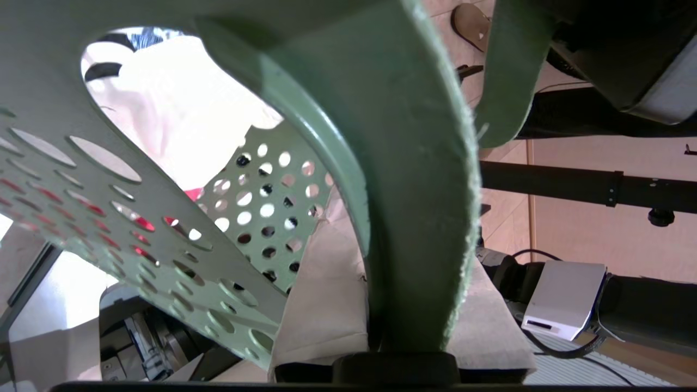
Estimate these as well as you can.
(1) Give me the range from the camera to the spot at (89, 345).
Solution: 434 mm
